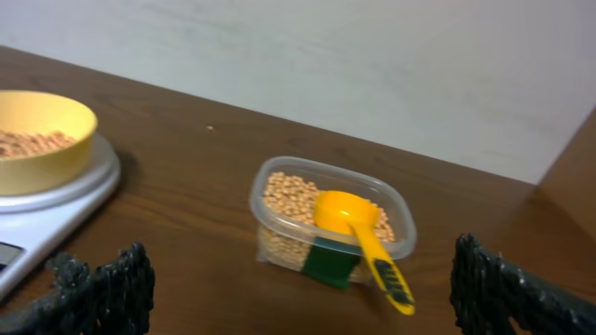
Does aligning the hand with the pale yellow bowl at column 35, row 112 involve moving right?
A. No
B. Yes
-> A. No
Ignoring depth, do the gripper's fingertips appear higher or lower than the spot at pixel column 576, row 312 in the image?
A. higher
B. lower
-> A. higher
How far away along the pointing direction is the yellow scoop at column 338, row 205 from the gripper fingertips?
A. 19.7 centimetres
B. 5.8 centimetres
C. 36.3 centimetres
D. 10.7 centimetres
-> A. 19.7 centimetres
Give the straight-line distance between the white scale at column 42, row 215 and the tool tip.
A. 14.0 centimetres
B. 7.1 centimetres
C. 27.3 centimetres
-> C. 27.3 centimetres
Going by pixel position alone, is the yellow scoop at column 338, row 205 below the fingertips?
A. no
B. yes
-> A. no
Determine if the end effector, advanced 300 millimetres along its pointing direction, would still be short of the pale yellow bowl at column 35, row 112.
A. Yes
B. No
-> B. No
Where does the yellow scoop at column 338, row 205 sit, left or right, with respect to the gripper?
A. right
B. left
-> A. right
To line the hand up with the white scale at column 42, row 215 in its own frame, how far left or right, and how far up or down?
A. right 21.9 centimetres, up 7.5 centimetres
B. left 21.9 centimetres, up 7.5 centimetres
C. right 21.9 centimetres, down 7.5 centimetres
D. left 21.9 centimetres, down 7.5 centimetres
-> D. left 21.9 centimetres, down 7.5 centimetres
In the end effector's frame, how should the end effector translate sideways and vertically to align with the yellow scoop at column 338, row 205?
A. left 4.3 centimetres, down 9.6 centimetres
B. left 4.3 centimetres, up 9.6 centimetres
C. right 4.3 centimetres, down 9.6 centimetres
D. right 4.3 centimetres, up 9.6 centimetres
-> C. right 4.3 centimetres, down 9.6 centimetres
